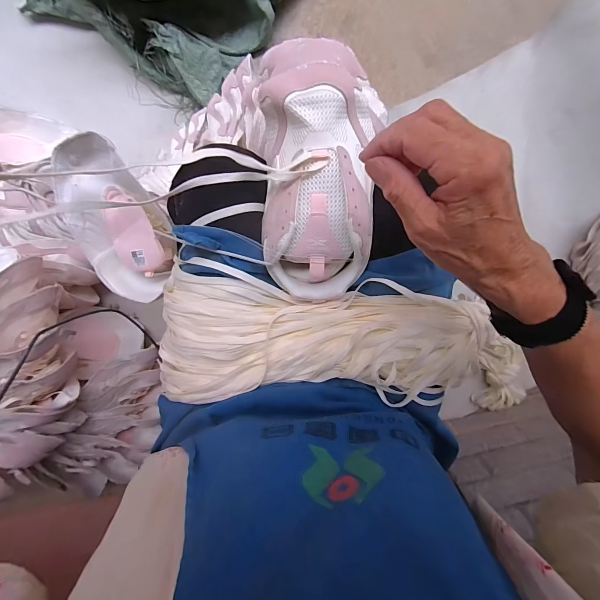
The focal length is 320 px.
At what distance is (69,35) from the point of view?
712mm

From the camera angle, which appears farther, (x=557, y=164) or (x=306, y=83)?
(x=557, y=164)

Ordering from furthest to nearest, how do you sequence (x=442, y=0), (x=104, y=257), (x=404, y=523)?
(x=442, y=0) → (x=104, y=257) → (x=404, y=523)

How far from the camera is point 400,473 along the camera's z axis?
9.87 inches

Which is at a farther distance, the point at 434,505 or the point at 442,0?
the point at 442,0

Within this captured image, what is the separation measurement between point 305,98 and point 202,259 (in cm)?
18.4

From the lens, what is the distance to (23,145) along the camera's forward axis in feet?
2.276

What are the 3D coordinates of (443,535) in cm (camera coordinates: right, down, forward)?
(9.2, 15.1, 20.5)

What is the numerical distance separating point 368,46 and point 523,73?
344mm

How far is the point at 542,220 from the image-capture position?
2.503ft

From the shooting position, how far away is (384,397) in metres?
0.376

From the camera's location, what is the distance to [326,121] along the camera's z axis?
0.304m

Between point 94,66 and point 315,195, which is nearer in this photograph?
point 315,195

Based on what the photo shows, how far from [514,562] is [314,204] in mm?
325

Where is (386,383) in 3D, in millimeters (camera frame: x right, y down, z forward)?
(95, 92, 352)

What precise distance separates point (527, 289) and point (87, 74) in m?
0.955

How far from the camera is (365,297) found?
1.228ft

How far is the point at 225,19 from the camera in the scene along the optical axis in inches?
27.96

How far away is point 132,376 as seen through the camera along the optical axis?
696 mm

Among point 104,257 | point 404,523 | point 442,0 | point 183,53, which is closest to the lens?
point 404,523

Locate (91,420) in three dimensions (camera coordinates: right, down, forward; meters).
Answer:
(-0.444, 0.256, 0.681)

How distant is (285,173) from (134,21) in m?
0.635

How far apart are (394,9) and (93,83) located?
69.8 cm
